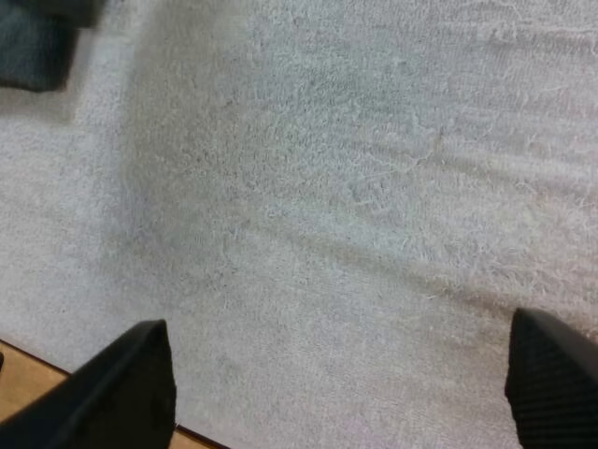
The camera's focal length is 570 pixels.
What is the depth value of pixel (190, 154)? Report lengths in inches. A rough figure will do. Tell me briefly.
Pixel (190, 154) is at a depth of 18 inches.
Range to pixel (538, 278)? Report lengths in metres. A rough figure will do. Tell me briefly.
Pixel (538, 278) lies at roughly 0.34 metres from the camera.
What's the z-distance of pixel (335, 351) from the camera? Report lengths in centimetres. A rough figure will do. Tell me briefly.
The estimated depth of pixel (335, 351) from the camera is 38 centimetres.
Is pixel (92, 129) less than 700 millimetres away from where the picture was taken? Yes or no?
yes
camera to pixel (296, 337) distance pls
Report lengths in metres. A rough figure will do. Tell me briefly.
Measured from the camera, pixel (296, 337) is 0.40 metres away.
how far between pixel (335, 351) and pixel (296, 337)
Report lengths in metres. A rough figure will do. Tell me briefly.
Straight-line distance, pixel (335, 351) to pixel (296, 337): 0.03 metres.
